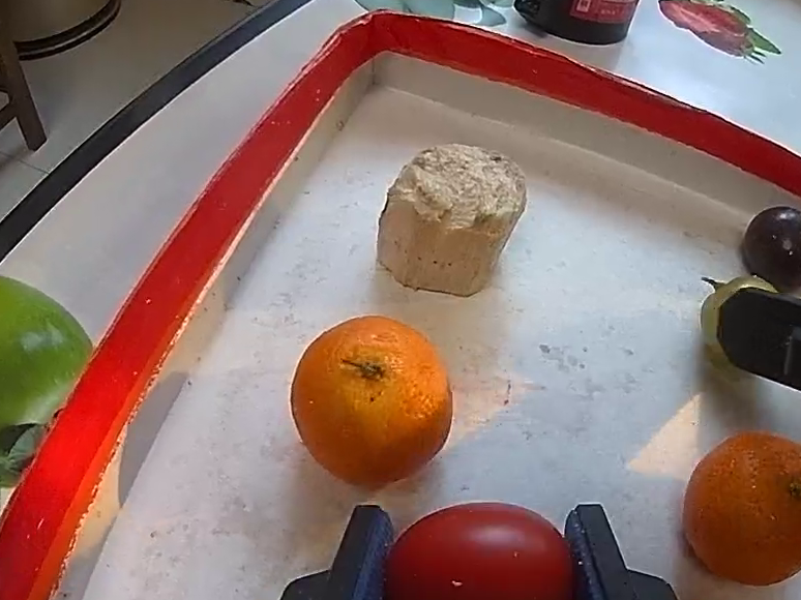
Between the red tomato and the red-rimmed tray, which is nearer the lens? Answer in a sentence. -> Of the red tomato and the red-rimmed tray, the one nearer the lens is the red tomato.
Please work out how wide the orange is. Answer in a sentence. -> A gripper closing on the orange needs an opening of about 0.033 m.
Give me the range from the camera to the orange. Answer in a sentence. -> From the viewpoint of this photo, the orange is 0.122 m away.
